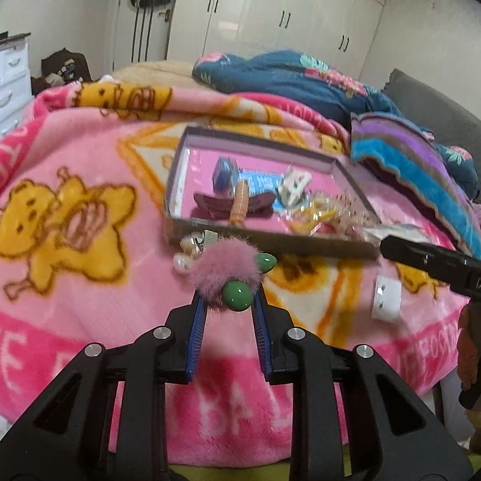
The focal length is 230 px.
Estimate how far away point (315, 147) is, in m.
0.508
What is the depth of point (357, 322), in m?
0.214
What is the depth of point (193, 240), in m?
0.212
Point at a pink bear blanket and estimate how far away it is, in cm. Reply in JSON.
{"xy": [52, 258], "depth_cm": 18.0}
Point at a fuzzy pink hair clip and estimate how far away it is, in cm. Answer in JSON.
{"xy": [229, 271], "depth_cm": 10.9}
